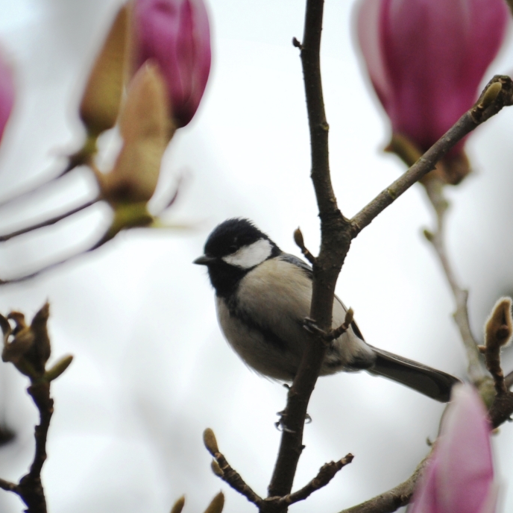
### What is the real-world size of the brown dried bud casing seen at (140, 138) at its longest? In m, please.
0.052 m

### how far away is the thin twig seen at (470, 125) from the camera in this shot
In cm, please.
51.9 cm

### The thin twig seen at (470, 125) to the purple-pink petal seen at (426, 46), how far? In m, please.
0.079 m

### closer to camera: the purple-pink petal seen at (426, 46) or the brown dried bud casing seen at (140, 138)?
the brown dried bud casing

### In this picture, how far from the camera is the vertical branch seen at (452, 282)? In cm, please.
64.5 cm

